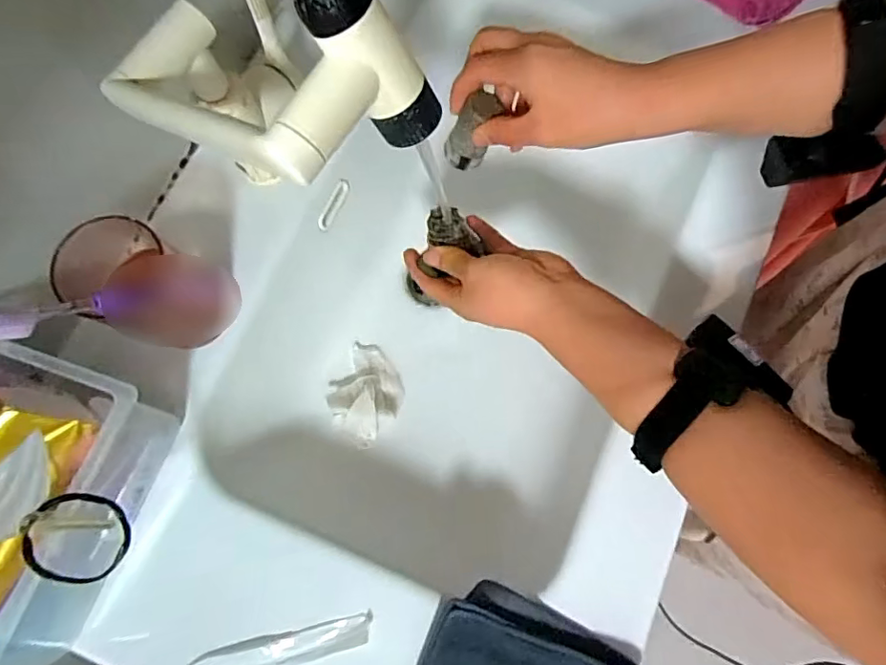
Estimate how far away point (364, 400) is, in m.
0.522
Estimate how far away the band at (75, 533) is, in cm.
31.4
